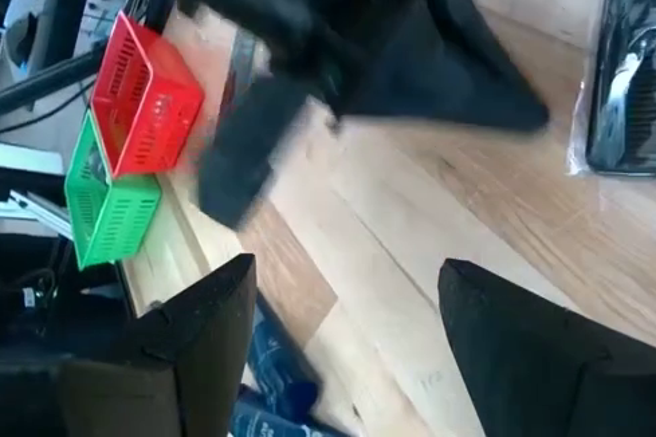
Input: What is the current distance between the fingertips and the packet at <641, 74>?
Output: The fingertips are 131 millimeters from the packet at <641, 74>.
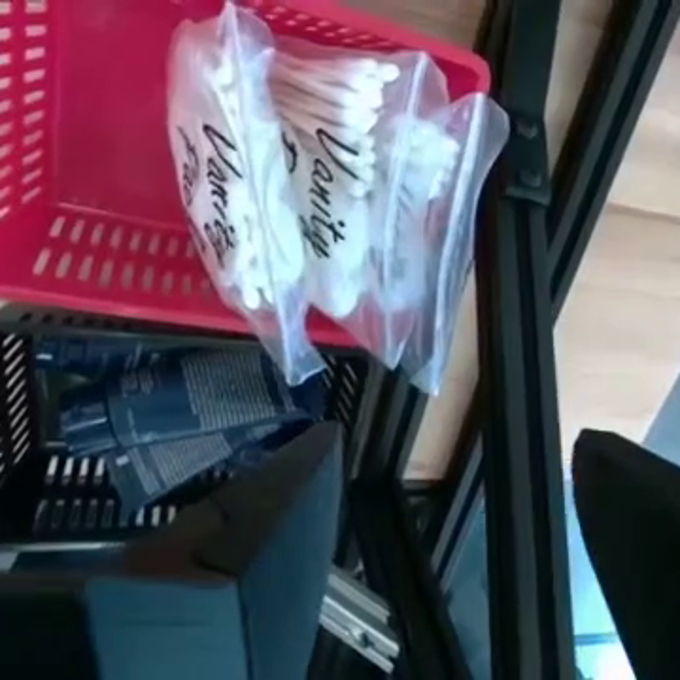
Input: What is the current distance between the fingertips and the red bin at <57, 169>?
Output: The fingertips are 204 millimeters from the red bin at <57, 169>.
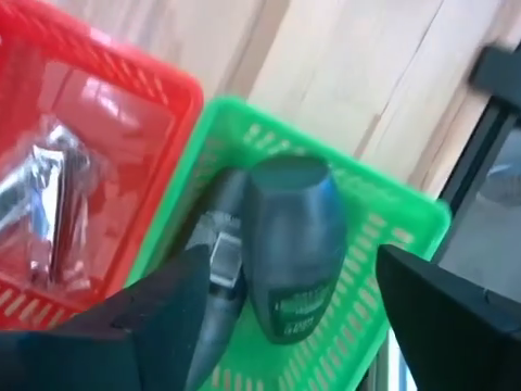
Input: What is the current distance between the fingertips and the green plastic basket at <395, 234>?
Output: The fingertips are 72 millimeters from the green plastic basket at <395, 234>.
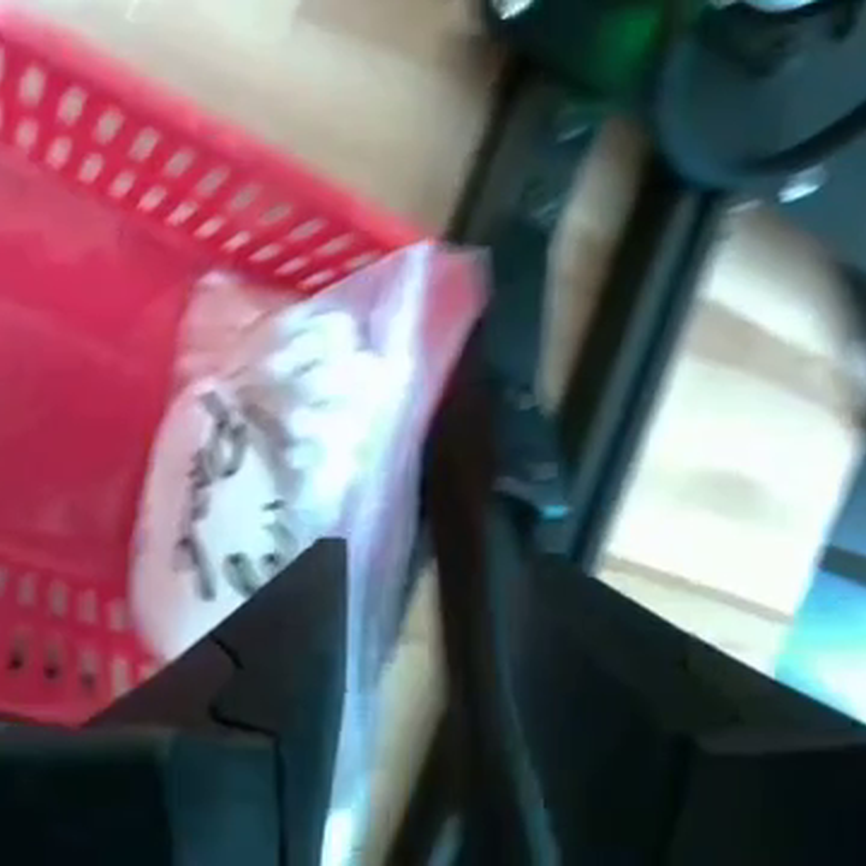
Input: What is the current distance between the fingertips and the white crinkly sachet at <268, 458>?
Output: The fingertips are 39 millimeters from the white crinkly sachet at <268, 458>.
